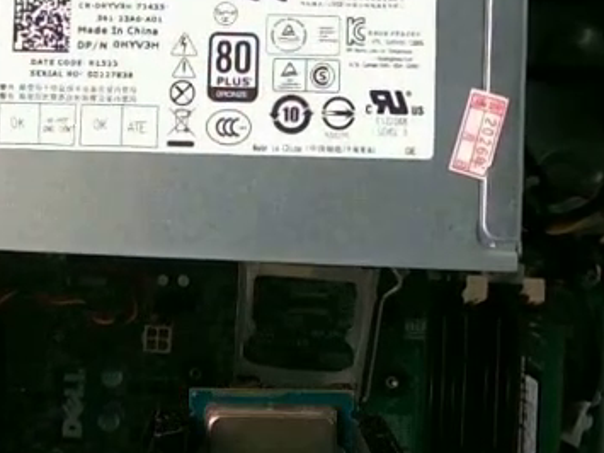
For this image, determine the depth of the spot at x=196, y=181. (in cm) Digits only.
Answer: 11.6
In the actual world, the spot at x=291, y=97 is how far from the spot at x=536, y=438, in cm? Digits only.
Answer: 18.0
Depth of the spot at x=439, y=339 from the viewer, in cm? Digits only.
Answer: 26.6
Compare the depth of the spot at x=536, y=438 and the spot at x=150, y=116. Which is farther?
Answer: spot at x=536, y=438
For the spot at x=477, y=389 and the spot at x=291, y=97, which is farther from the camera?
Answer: spot at x=477, y=389
